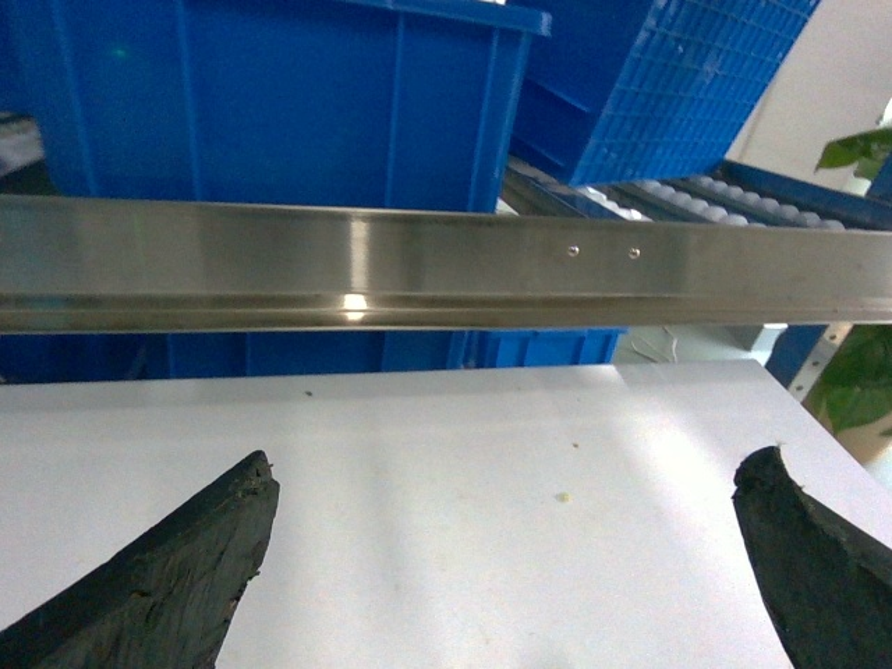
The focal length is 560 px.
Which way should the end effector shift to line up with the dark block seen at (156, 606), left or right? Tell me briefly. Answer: Left, judging by the image.
